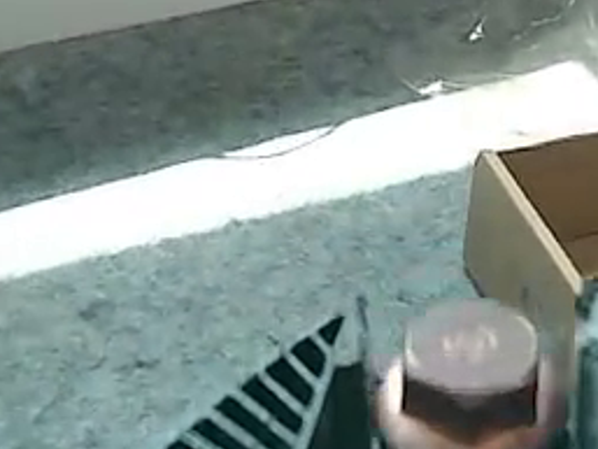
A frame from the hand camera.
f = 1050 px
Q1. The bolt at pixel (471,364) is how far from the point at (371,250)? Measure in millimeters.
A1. 272 mm

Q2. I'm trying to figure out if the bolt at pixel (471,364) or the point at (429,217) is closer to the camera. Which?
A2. The bolt at pixel (471,364)

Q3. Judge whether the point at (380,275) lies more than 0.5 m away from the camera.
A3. No

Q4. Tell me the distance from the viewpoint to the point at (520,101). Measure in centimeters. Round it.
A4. 46 cm

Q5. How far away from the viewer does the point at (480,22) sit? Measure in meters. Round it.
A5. 0.51 m

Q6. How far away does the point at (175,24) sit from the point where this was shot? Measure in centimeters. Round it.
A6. 51 cm

